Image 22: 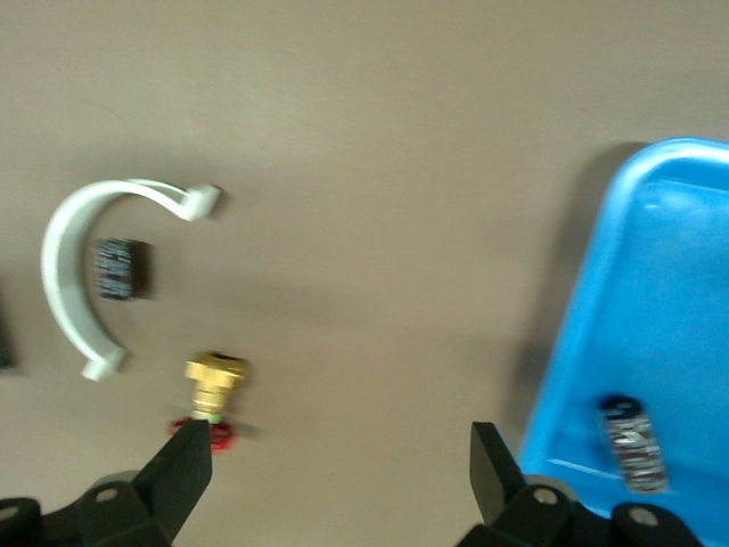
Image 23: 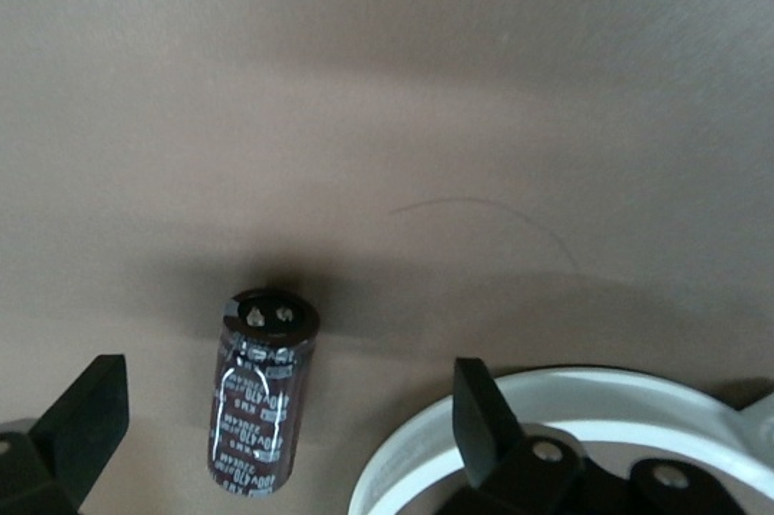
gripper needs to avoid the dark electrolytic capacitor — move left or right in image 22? left
